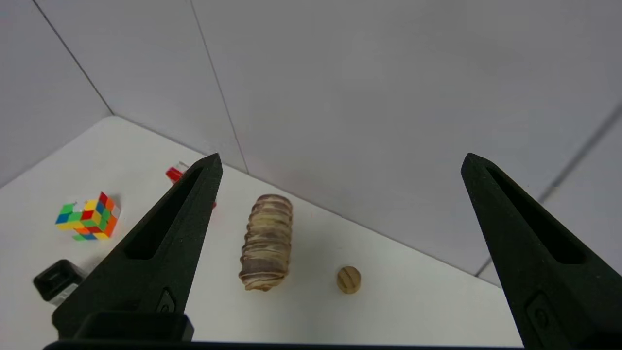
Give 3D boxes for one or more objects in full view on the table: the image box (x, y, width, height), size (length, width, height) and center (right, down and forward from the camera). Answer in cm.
round wooden ball: [337, 266, 24, 28], [3.1, 3.0, 2.6], [5.3, 14.8, 43.2] cm
colorful puzzle cube: [55, 192, 66, 49], [6.4, 6.2, 5.4], [-35.6, 7.0, 50.9] cm

